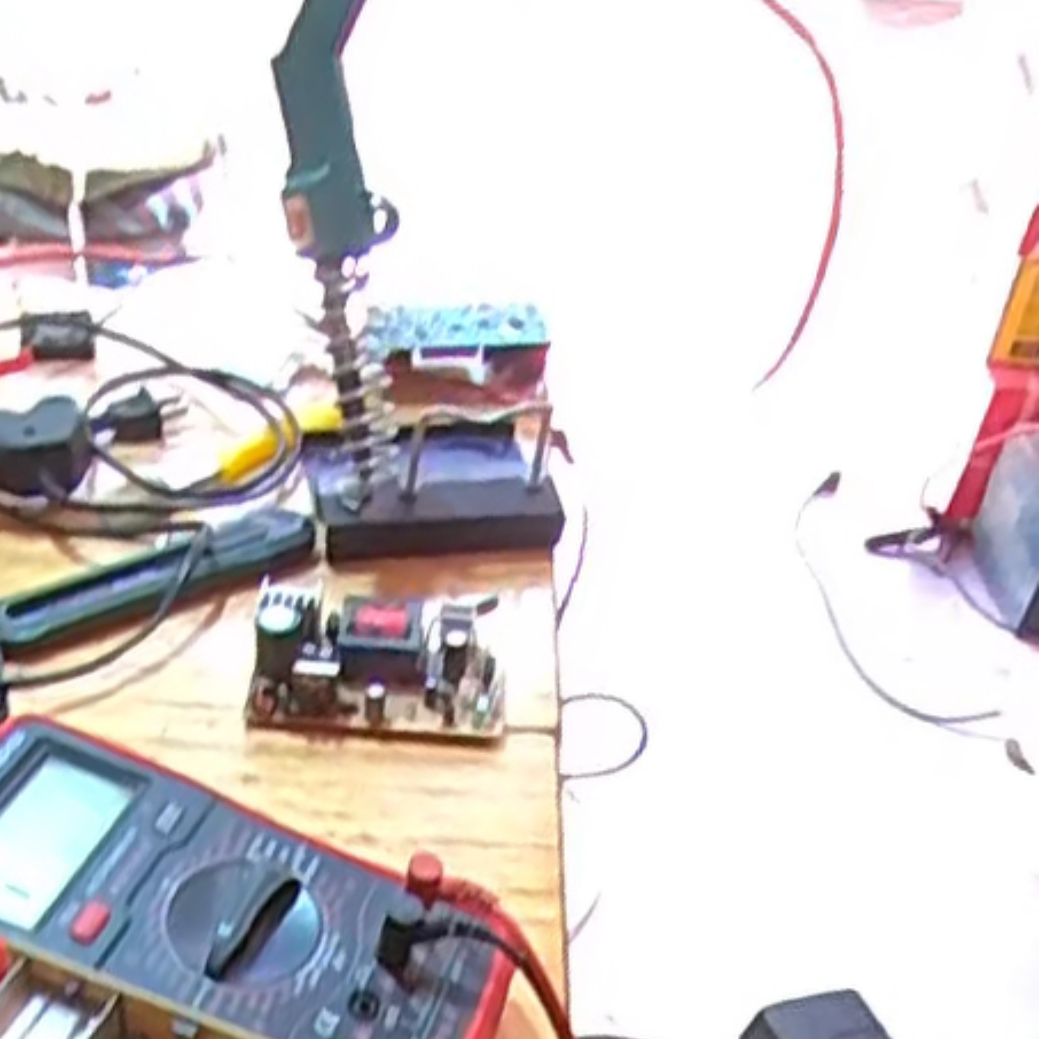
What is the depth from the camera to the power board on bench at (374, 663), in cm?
53.2
